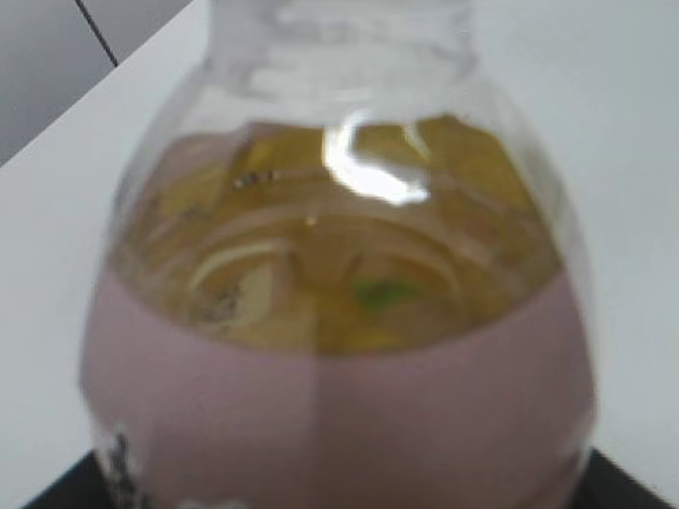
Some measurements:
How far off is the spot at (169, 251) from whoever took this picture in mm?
about 356 mm
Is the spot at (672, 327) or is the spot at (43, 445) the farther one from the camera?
the spot at (43, 445)
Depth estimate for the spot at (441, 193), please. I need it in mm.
about 335 mm
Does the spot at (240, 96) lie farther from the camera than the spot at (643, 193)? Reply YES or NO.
YES
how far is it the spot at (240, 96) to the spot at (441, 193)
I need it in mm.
about 168 mm
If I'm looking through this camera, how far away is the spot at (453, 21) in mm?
about 427 mm
